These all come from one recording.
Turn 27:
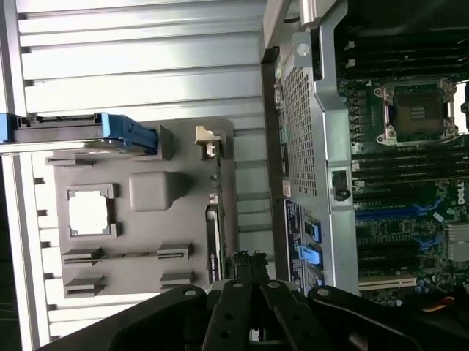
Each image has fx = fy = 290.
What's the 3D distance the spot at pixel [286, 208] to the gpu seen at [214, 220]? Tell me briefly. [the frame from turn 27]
Best guess: 0.105 metres.
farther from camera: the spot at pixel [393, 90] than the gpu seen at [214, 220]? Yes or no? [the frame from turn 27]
yes
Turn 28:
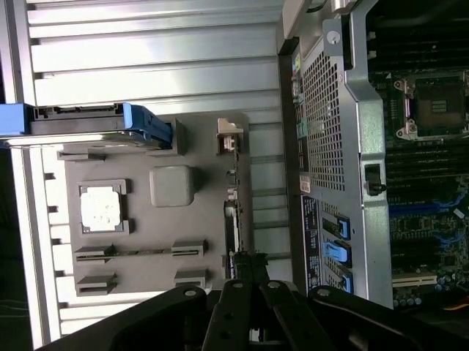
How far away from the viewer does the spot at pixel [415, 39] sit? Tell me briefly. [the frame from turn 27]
0.334 metres, roughly.
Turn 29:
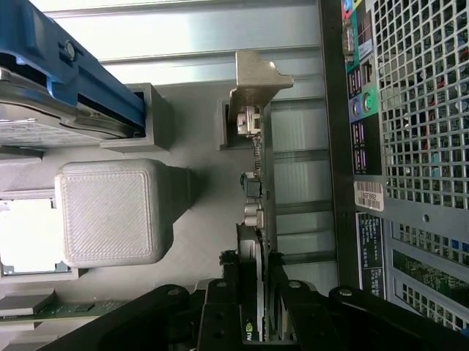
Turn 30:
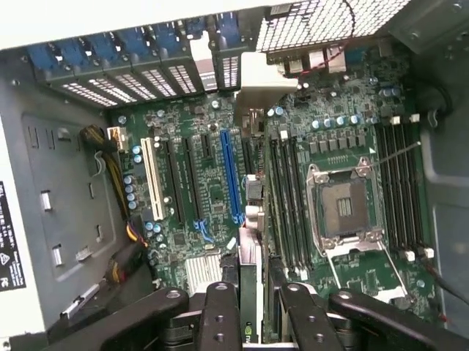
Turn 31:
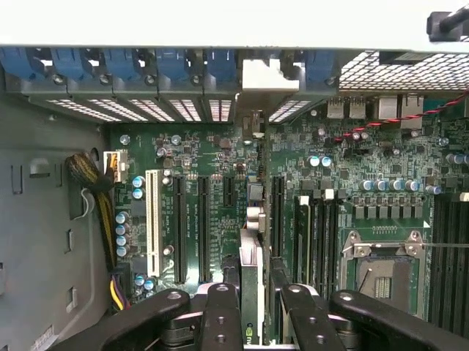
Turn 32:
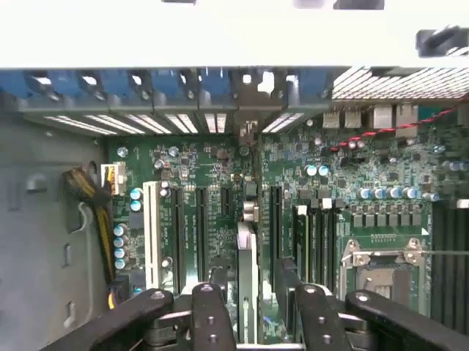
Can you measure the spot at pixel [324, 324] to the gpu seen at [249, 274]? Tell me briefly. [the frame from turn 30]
0.056 metres
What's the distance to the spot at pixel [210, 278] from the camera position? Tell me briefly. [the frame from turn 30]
0.311 metres, roughly.
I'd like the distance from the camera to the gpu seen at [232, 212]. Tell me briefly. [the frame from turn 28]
Roughly 0.270 metres.
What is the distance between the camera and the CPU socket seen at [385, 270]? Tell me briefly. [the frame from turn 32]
Around 0.249 metres.
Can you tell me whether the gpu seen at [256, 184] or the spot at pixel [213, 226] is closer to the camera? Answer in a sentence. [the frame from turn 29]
The gpu seen at [256, 184] is the nearer one.
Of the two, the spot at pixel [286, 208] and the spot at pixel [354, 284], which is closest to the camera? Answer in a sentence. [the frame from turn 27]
That's the spot at pixel [354, 284].
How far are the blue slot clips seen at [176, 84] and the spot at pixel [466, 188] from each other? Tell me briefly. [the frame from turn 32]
Just about 0.268 metres.
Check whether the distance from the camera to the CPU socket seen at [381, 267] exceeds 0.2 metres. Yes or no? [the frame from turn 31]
yes
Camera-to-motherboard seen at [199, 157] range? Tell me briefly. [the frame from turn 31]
Around 0.239 metres.
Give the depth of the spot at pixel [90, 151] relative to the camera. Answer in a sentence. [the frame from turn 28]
The depth is 0.292 metres.
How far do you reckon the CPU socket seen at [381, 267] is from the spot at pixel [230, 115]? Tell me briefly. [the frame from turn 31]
Somewhere around 0.186 metres.
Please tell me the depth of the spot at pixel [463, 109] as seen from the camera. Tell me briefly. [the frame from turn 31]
About 0.224 metres from the camera.
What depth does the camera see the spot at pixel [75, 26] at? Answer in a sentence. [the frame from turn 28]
It's roughly 0.339 metres from the lens.
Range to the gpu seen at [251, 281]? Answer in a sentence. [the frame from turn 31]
The gpu seen at [251, 281] sits about 0.129 metres away.
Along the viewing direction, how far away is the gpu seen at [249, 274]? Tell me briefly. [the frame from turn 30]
Close to 0.133 metres.
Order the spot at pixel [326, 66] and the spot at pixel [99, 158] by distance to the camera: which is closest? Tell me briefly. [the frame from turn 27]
The spot at pixel [326, 66], by the look of it.
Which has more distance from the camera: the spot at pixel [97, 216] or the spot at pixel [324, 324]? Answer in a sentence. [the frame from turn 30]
It's the spot at pixel [97, 216].
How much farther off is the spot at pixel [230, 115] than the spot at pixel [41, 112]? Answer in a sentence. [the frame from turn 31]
That's about 0.041 metres.
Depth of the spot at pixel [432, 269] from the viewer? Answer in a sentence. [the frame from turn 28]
Its depth is about 0.336 metres.
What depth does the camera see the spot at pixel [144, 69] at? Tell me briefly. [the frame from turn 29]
Estimated at 0.218 metres.
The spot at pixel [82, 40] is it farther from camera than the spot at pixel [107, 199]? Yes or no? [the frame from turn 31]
no
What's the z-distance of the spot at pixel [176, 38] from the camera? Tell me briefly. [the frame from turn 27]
0.350 metres or so.
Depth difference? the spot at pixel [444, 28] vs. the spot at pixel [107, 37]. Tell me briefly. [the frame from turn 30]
Around 0.033 metres deeper.
